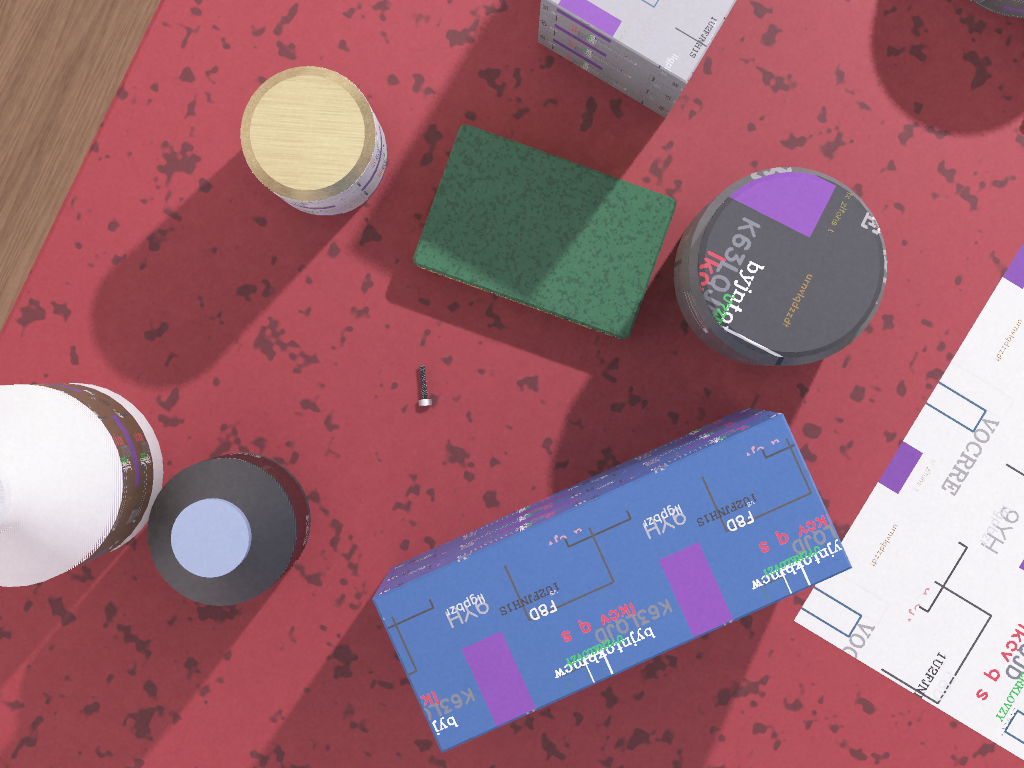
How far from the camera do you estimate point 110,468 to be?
1262mm

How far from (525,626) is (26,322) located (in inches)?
12.43

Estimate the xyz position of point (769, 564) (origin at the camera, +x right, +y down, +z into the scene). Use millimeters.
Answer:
(96, 67, 1247)

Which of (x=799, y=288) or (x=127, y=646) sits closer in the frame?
(x=799, y=288)

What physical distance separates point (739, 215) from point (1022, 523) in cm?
23.4

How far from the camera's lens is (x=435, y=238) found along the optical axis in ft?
4.654

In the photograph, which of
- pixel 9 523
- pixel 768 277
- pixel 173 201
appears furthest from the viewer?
pixel 173 201

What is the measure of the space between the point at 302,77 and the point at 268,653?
0.273m

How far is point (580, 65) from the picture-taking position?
1.439 metres

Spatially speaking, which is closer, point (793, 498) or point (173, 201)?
point (793, 498)

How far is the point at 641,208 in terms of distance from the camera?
1.418m

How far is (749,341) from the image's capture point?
130.1cm

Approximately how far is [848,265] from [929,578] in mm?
203

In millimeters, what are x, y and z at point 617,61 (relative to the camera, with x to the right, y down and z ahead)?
(42, -128, 1338)

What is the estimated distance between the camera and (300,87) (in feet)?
4.309

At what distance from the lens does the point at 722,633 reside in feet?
4.751

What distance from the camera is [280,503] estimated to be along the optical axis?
1.333 m
